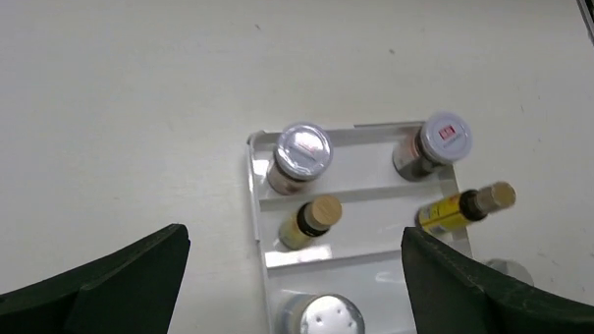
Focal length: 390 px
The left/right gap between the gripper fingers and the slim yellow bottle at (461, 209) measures 17 cm right.
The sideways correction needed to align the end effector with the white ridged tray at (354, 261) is 7 cm right.
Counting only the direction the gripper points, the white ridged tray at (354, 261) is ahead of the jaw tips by 16 cm.
